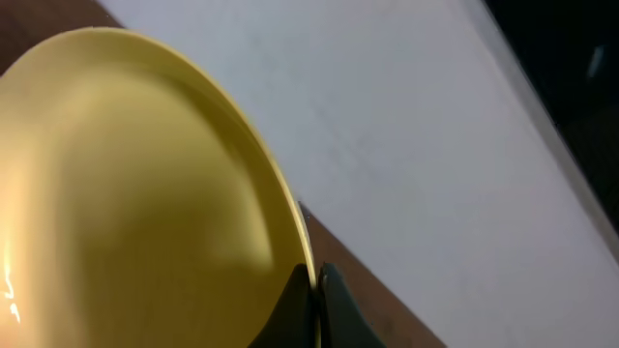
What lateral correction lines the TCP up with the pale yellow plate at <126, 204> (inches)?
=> left by 2.9 in
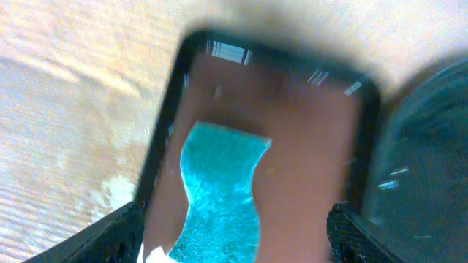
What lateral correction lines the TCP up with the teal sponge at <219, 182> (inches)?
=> left by 0.6 in
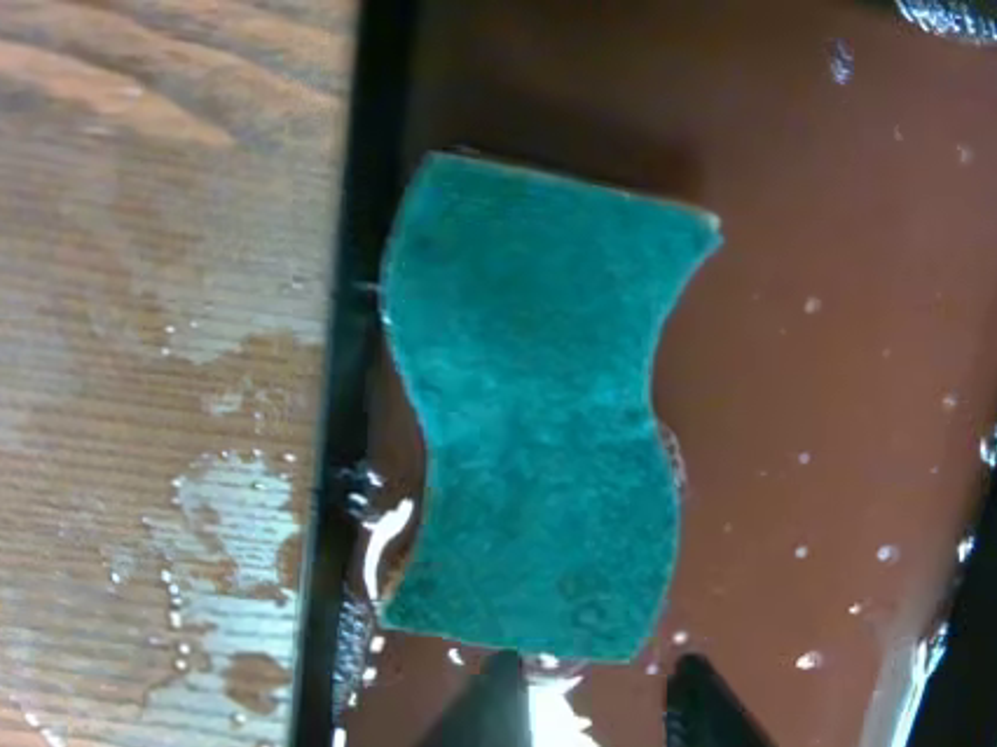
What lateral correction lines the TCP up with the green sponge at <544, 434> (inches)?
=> left by 0.5 in
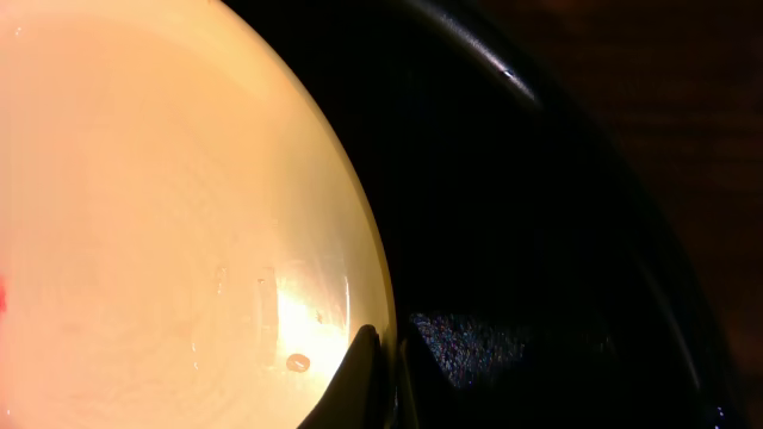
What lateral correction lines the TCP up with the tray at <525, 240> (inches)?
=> right by 1.5 in
